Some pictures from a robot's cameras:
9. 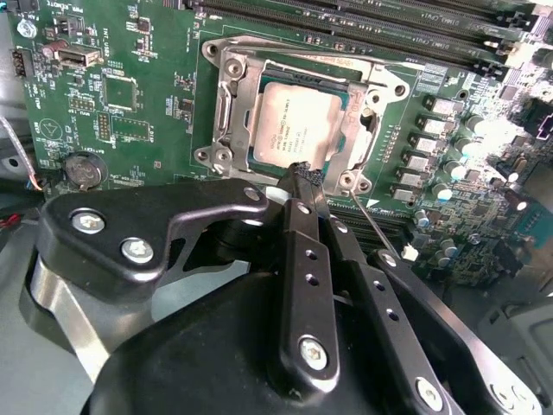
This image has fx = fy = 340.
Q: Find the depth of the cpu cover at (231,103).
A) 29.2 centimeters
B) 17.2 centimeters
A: B)
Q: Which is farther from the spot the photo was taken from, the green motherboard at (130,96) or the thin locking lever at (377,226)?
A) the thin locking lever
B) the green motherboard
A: A)
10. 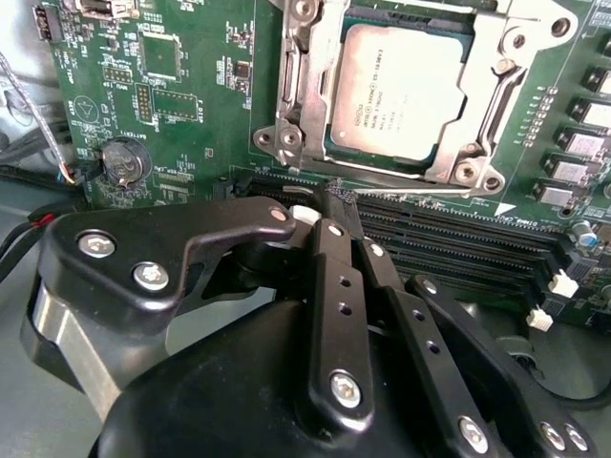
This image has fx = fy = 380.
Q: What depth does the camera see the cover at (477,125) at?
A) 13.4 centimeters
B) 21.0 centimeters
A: A)
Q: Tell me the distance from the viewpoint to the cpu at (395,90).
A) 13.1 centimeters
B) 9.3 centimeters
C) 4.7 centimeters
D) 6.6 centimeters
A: A)
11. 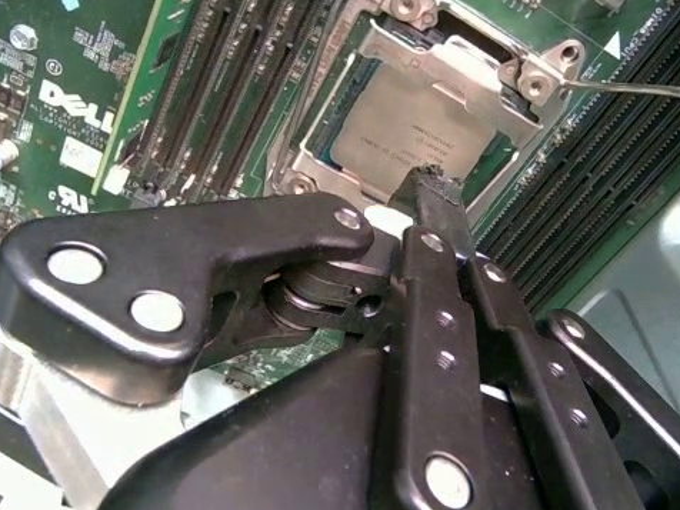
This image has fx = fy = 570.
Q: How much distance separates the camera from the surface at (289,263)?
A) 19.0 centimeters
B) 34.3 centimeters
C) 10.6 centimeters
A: C)
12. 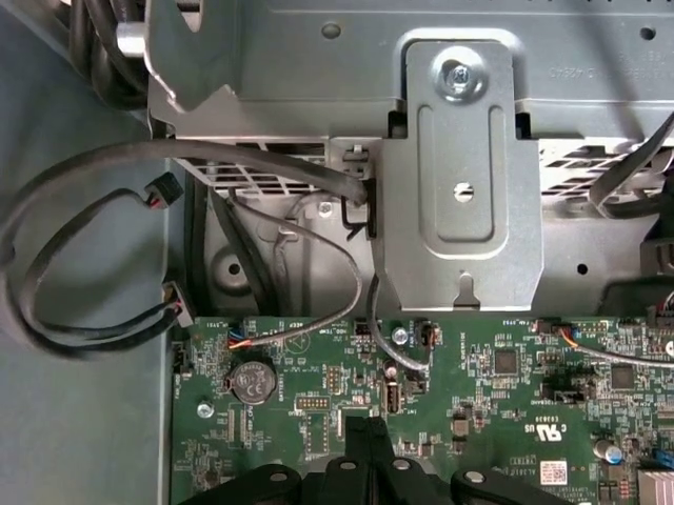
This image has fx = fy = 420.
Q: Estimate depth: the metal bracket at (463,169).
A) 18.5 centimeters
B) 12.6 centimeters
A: B)
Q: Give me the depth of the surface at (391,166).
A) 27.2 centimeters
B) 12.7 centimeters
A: B)
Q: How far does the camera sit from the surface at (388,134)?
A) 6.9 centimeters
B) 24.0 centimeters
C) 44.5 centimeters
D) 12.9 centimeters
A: D)
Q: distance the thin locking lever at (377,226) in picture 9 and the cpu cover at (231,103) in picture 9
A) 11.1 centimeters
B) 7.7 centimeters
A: A)
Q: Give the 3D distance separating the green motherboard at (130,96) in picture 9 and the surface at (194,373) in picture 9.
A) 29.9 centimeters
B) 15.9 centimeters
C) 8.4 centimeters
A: B)
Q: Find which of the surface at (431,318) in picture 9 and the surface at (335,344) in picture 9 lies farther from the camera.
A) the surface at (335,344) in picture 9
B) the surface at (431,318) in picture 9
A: B)
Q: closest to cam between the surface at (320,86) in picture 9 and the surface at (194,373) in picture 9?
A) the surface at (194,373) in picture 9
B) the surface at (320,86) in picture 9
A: A)
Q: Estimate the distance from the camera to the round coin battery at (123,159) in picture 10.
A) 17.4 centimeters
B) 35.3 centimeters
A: A)
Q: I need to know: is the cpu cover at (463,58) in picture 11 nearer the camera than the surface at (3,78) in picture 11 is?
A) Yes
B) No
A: A)
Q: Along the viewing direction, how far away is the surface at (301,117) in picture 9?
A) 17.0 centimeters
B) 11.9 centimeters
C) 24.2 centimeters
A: A)
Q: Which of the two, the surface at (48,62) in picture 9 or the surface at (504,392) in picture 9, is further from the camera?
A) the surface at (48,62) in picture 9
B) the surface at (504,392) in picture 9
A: A)
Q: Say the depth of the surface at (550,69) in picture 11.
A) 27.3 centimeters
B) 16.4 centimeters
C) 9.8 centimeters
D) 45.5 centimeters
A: B)
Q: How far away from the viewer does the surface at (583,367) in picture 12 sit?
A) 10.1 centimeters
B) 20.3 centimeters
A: B)
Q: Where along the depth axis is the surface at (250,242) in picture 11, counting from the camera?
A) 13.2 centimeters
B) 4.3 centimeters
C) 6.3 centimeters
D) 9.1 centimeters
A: D)
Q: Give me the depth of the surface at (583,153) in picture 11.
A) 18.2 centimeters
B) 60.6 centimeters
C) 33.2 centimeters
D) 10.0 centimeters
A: A)
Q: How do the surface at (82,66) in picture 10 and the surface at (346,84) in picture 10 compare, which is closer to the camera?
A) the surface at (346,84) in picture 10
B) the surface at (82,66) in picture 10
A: A)
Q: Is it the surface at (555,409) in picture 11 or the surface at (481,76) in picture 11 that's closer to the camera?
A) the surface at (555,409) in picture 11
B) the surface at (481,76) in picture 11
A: A)
